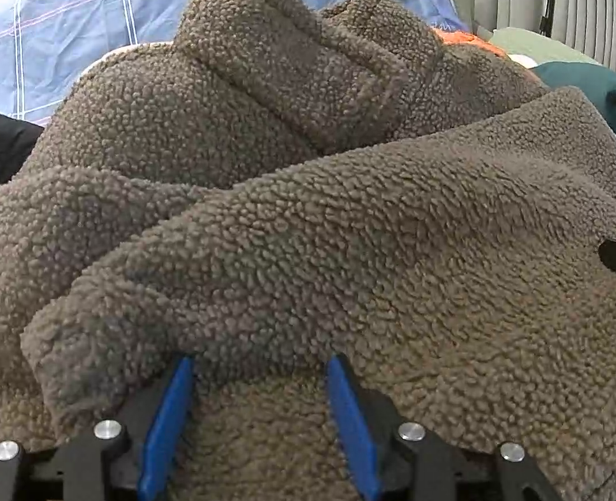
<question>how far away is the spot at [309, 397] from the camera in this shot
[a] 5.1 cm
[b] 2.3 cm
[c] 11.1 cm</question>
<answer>c</answer>
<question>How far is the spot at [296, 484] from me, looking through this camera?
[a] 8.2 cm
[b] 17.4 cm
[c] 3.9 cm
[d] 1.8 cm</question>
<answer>a</answer>
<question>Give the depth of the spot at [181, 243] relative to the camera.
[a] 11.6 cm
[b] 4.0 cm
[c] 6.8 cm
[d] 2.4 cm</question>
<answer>a</answer>
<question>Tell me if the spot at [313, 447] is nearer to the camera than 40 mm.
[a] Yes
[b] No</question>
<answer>b</answer>
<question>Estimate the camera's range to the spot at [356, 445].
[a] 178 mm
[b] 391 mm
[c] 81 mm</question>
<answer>c</answer>
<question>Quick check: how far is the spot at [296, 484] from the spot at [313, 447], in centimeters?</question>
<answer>1.4 cm</answer>
